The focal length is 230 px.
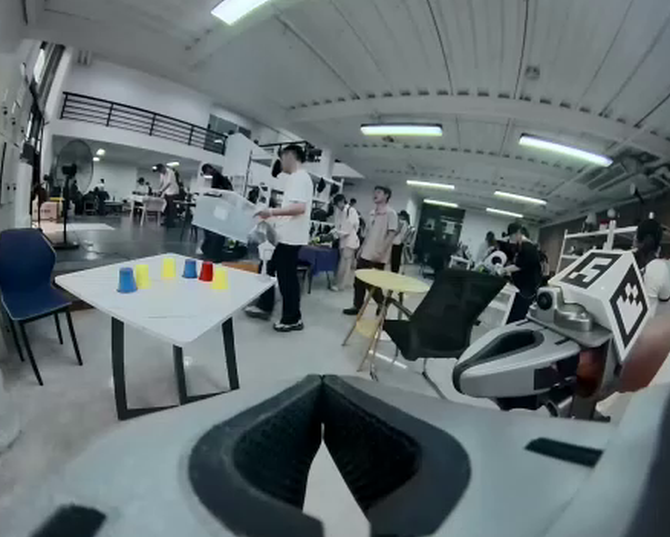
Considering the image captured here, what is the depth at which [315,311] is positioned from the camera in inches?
108.27

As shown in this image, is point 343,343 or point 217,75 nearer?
point 343,343

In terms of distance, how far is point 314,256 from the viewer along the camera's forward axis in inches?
124.54

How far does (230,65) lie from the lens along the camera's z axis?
86.63 inches

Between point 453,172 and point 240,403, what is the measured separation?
19.991 feet

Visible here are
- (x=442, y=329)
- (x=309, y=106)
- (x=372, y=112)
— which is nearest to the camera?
(x=442, y=329)

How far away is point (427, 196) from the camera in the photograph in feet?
17.434

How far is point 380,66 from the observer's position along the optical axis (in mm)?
2090

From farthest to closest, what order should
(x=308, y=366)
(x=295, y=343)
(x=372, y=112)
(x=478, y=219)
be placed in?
1. (x=478, y=219)
2. (x=372, y=112)
3. (x=295, y=343)
4. (x=308, y=366)

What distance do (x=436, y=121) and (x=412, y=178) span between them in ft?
6.903

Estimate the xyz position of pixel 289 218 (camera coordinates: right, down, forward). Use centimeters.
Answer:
(-38.8, -43.8, 194.2)

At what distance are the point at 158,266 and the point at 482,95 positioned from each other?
3.528 m

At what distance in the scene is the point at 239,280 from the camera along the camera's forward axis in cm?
100.9

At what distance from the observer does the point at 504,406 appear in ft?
0.585

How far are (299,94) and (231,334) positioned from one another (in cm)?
352.3

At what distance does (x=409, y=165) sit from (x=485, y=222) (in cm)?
232.7

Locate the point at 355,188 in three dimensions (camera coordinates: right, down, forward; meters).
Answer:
(0.510, -1.921, 5.395)

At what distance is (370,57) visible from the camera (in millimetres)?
1955

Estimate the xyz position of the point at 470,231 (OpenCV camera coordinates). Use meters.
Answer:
(3.300, -0.879, 5.193)

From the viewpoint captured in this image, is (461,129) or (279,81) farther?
(461,129)

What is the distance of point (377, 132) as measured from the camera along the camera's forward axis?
10.319ft

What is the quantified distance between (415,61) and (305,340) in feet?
10.049

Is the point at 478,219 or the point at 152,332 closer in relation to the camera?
the point at 152,332
